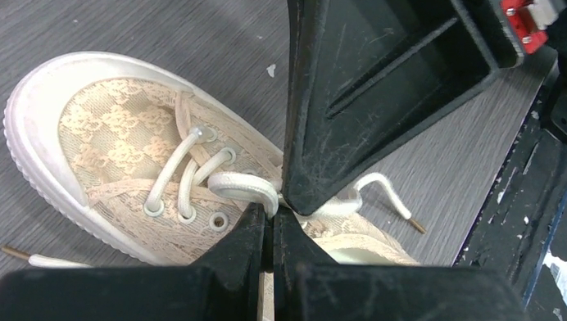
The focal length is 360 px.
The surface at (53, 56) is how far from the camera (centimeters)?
21.2 cm.
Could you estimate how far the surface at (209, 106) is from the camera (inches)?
7.2 in.
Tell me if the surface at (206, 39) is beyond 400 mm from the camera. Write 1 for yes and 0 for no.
0
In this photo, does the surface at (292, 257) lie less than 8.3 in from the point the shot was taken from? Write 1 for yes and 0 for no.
1
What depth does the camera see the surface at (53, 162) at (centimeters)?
15.2 cm.
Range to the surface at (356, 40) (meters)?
0.112 m.
